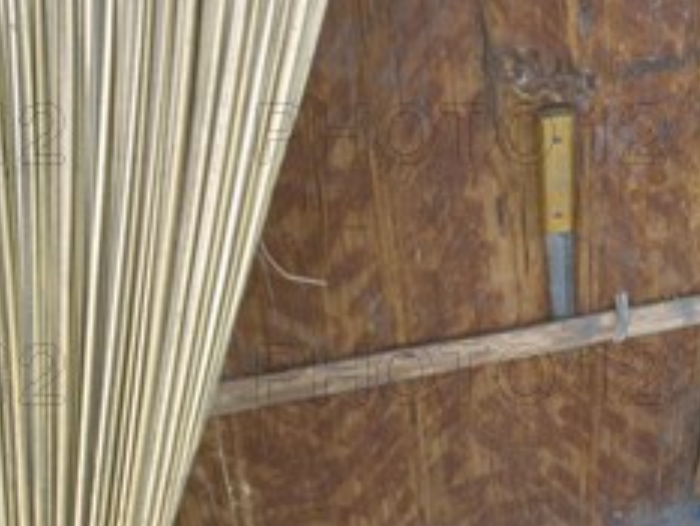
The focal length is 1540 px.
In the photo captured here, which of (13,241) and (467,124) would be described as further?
(467,124)

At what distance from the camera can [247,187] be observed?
112 cm

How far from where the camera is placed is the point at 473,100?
143cm

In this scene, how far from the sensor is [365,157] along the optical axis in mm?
1443

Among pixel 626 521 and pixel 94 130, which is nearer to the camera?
pixel 94 130

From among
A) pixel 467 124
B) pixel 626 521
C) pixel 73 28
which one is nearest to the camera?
pixel 73 28

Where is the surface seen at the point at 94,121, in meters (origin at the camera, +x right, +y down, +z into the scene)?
(-0.17, -0.09, 1.05)

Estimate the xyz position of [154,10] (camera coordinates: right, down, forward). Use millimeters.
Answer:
(-129, -169, 1046)

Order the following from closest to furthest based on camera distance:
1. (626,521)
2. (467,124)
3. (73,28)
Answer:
(73,28) < (467,124) < (626,521)

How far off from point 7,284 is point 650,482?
99 centimetres

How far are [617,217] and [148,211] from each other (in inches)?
24.4

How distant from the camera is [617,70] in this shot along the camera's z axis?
1432mm

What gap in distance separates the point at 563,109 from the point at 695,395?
1.50 feet

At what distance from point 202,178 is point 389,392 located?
59 centimetres

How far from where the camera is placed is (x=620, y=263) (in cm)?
159

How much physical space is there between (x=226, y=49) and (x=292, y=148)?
350mm

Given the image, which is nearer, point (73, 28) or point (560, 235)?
point (73, 28)

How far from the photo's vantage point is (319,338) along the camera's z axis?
1573mm

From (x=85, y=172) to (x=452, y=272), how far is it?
1.90ft

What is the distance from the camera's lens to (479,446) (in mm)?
1742

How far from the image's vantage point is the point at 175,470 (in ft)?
3.78

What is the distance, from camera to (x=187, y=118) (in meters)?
1.08

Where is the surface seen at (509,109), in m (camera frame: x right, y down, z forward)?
(0.15, -0.15, 1.45)
